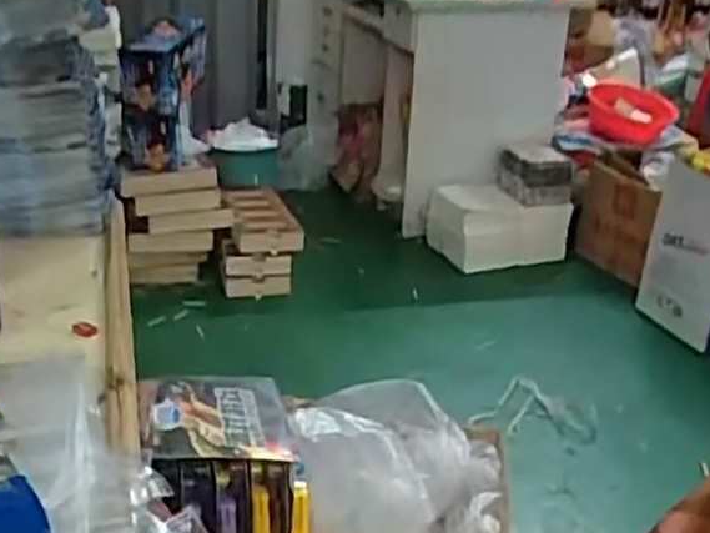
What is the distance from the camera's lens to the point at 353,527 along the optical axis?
3.752ft

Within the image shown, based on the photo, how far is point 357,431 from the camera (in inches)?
47.02

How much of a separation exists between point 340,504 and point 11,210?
0.57m

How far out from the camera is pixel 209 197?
8.121ft

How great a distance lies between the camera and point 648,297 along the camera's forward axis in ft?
7.68

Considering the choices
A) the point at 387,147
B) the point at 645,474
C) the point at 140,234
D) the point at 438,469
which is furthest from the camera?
the point at 387,147

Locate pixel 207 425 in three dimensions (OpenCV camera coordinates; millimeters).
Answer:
(-142, 153, 878)

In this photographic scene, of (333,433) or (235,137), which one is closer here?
(333,433)

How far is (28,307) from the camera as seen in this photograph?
1035 mm

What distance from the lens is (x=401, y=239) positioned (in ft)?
9.42

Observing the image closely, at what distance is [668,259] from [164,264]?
4.104ft

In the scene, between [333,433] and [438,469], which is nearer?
[333,433]

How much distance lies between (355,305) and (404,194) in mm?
471

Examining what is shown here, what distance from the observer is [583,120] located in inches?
109.00

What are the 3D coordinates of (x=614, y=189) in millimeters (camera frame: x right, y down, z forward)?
(676, -202, 2530)

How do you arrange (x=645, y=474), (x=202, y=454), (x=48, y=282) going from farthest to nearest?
(x=645, y=474), (x=48, y=282), (x=202, y=454)

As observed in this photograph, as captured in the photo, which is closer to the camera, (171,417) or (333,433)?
(171,417)

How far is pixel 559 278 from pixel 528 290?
3.34 inches

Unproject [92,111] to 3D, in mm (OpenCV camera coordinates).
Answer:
(-350, -207, 1206)

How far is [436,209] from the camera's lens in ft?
9.41

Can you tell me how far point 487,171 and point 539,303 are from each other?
60.4 cm

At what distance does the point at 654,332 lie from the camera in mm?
2304

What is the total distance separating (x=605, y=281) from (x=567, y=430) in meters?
0.65
